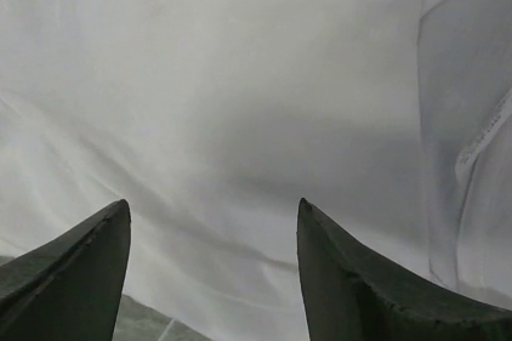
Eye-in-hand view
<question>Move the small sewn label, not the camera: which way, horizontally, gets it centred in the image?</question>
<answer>left</answer>
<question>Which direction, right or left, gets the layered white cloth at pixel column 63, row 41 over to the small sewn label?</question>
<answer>right</answer>
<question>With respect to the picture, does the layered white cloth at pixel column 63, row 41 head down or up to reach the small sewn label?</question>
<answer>down</answer>
